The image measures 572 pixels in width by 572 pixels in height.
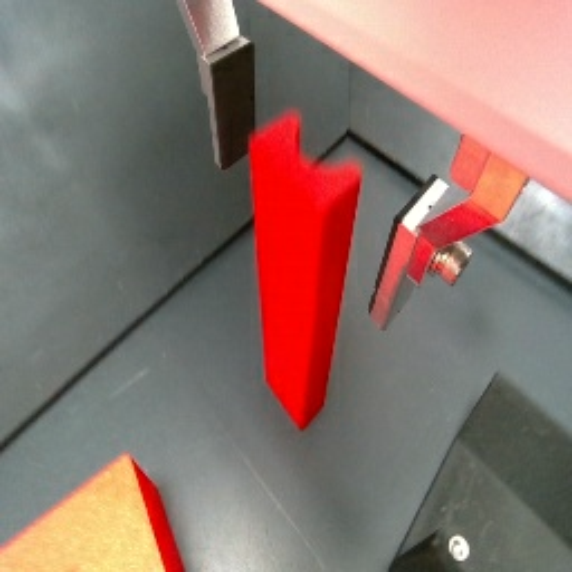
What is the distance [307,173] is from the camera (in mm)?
122

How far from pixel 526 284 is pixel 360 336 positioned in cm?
14.7

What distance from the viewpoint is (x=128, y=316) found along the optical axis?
262 millimetres

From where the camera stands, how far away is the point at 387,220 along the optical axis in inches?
12.68

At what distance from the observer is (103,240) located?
25.2 centimetres

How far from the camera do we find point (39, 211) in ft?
0.76

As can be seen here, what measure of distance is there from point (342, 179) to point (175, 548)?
0.580ft

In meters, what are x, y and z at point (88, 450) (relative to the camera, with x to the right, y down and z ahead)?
(-0.126, 0.080, 0.229)

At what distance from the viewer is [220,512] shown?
211mm

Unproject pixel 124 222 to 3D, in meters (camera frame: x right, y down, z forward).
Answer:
(-0.115, -0.037, 0.259)

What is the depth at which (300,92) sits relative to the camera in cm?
33.8

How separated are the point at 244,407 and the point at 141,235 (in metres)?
0.12

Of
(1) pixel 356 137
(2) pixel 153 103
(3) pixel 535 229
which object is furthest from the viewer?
(1) pixel 356 137

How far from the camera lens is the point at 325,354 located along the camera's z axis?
0.19 meters

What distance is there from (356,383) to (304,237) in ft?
0.48

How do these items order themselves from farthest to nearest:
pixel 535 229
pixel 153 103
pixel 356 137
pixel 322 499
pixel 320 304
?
1. pixel 356 137
2. pixel 535 229
3. pixel 153 103
4. pixel 322 499
5. pixel 320 304

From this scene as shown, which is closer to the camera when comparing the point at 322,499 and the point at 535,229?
the point at 322,499

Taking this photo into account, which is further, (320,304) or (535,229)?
(535,229)

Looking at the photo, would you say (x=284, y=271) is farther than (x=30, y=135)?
No

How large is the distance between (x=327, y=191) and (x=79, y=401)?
0.22 m

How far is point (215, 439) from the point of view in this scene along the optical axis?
9.12 inches

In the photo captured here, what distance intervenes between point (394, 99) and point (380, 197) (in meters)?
0.08

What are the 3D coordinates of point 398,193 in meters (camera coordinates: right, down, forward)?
(0.116, -0.069, 0.339)
